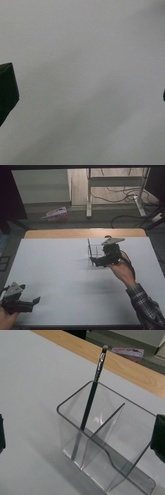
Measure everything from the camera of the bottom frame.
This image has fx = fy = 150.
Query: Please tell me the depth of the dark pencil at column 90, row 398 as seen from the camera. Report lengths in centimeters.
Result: 17.0 cm from the camera.
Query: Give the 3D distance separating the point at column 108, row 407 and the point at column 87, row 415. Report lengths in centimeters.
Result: Approximately 2.7 cm.
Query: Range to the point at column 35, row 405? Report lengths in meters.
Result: Roughly 0.271 m from the viewpoint.
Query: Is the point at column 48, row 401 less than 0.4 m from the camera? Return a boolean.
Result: true
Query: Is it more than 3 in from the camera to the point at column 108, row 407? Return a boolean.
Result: true
